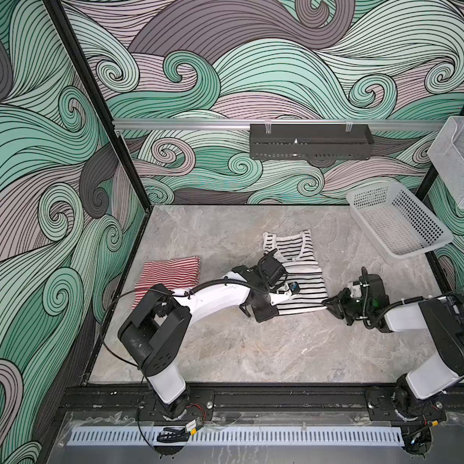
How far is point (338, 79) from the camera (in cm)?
86.9
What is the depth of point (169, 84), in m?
0.869
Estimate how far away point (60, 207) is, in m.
0.764
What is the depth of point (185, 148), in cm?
106.7
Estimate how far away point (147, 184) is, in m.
1.184
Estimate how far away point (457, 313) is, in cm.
53.6
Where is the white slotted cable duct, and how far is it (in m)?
(136, 437), 0.708 m
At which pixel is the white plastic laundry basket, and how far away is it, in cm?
(398, 225), 115.7 cm
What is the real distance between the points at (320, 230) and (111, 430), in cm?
91.1
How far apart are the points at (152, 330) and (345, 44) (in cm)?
87.6
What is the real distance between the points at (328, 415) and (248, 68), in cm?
100.5
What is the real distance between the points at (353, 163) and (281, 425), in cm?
91.4
